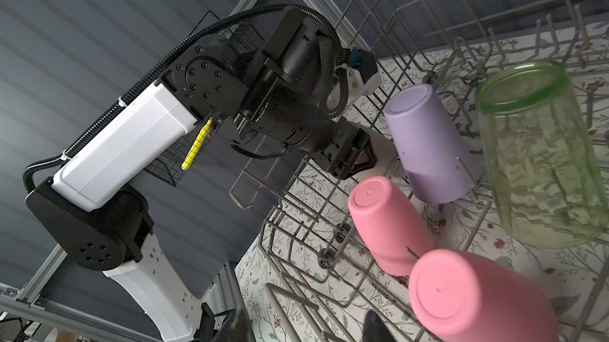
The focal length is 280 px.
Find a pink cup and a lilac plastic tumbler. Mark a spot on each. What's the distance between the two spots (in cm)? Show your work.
Pink cup: pixel (479, 305), depth ≈ 18.9 cm
Lilac plastic tumbler: pixel (434, 152), depth ≈ 32.3 cm
Gap in the image plane ≈ 10.7 cm
Depth gap = 32.3 - 18.9 = 13.4 cm
Total distance = √(gap in the image plane² + depth gap²) = √(10.7² + 13.4²) = 17.1 cm
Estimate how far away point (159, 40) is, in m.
0.680
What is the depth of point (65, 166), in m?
0.316
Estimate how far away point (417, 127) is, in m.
0.314
